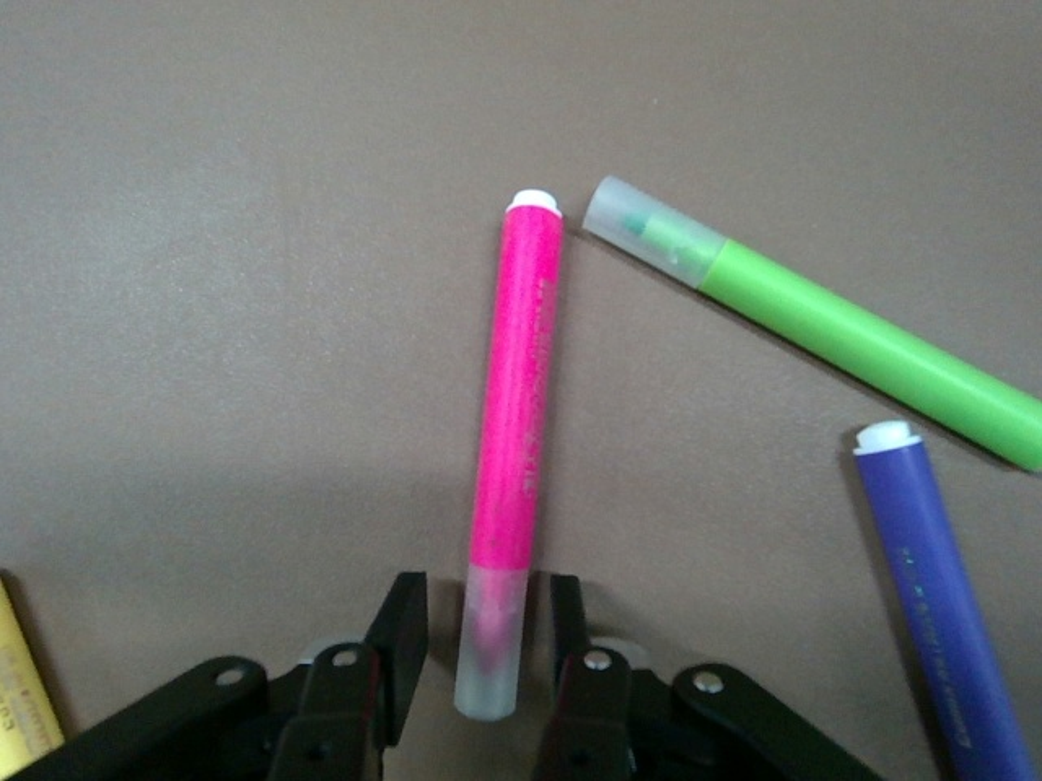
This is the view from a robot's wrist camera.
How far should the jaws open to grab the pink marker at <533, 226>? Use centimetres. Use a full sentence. From the image, the width of the pink marker at <533, 226> is estimated at 1.5 cm.
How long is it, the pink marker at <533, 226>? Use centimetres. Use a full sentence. The length of the pink marker at <533, 226> is about 13.5 cm.
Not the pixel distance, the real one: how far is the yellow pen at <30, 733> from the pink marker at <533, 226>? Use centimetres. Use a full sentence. Between the yellow pen at <30, 733> and the pink marker at <533, 226>, the distance is 18.4 cm.
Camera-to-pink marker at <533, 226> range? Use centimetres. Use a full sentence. The distance between the camera and the pink marker at <533, 226> comes out to 16.3 cm.
